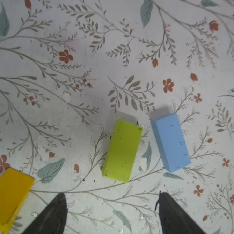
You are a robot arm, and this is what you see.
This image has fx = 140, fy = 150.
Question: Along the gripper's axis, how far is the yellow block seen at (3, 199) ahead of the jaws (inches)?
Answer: Looks like 0.9 inches.

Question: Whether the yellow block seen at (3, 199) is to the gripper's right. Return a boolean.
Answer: False

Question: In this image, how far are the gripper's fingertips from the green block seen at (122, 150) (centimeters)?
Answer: 6.2 centimeters.

